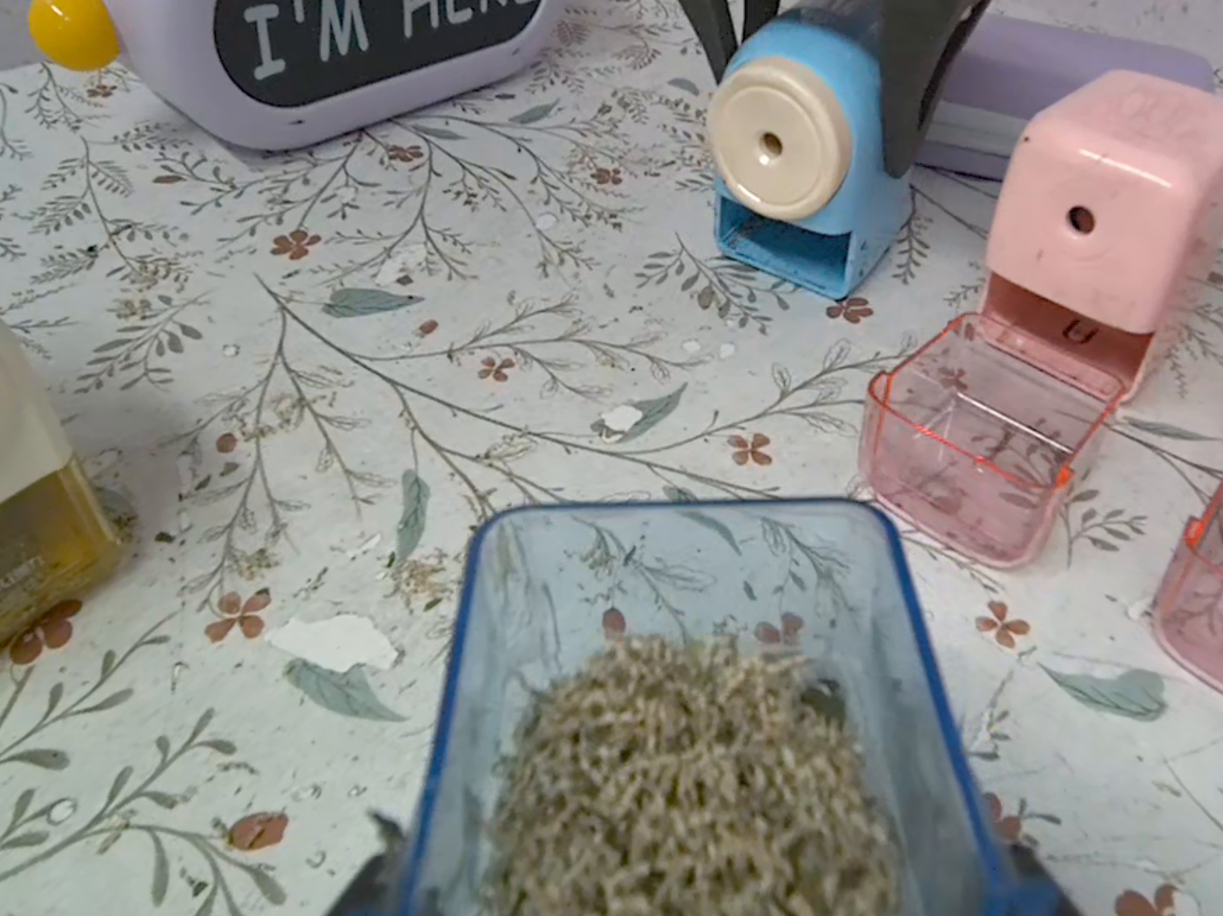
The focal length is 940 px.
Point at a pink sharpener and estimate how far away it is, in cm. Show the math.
Position in the image: (1126, 174)
Edges: (919, 528), (1183, 85)
Size in pixels = sqrt((1183 - 919)^2 + (528 - 85)^2) = 516 px
Physical size ≈ 14.7 cm
Distance = focal length * physical size / size in pixels = 940 * 14.7 / 516 = 26.8 cm
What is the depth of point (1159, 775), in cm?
20.6
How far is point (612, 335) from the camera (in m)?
0.317
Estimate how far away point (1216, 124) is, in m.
0.268
